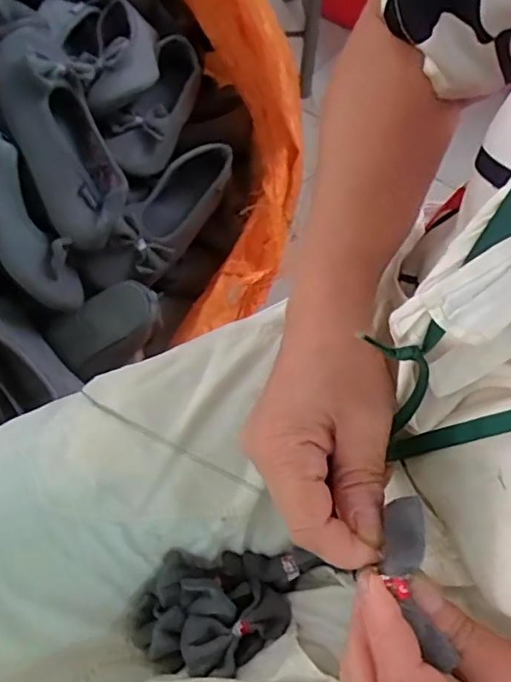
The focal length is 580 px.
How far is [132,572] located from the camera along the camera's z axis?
38.4 centimetres

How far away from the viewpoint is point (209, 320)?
0.628 m

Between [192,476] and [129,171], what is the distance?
482mm

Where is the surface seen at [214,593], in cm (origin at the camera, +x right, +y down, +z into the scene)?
(-2.6, 16.4, 37.0)

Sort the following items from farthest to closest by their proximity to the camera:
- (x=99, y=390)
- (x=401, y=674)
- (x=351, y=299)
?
(x=99, y=390), (x=351, y=299), (x=401, y=674)

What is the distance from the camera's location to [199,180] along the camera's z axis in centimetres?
74.7

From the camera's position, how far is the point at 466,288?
0.675 feet

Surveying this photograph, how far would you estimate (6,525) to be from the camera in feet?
1.117

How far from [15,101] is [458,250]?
1.951 ft

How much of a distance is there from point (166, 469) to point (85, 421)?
0.201 ft

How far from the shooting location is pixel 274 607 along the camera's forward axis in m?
0.382

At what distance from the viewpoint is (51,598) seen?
1.204ft

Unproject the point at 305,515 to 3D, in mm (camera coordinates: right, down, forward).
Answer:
(21, 75, 246)

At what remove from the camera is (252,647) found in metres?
0.369

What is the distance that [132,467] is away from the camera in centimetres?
35.3

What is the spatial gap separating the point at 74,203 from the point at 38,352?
169 mm

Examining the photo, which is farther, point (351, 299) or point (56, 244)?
point (56, 244)

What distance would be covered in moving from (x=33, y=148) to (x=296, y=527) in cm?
55.7

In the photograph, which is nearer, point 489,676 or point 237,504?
point 489,676

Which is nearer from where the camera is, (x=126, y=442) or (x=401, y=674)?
(x=401, y=674)

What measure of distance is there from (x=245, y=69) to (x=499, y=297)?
0.728m

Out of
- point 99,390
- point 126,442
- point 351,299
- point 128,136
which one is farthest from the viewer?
point 128,136

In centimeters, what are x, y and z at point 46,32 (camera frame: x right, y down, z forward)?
(-25.6, -37.7, 74.1)
